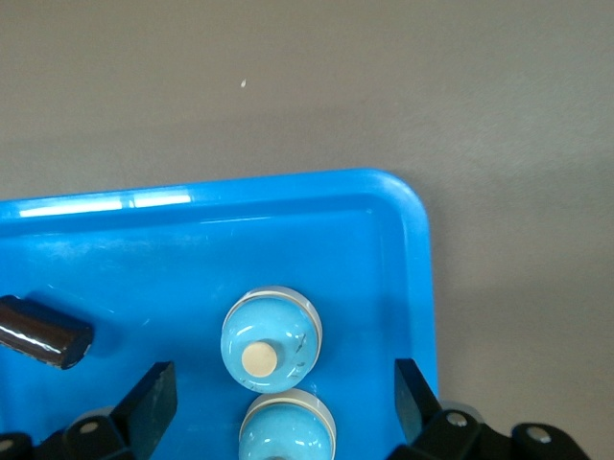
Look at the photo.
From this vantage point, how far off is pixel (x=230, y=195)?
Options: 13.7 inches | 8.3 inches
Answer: 8.3 inches
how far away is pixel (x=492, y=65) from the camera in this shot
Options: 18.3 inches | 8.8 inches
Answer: 8.8 inches
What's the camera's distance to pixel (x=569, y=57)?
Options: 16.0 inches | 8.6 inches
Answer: 8.6 inches
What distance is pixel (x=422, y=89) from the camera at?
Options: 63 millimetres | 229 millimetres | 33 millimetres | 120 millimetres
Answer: 229 millimetres
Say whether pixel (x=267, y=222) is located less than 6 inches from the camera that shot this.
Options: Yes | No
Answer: No
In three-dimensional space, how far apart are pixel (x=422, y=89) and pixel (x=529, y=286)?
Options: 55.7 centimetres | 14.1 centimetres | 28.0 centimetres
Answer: 14.1 centimetres
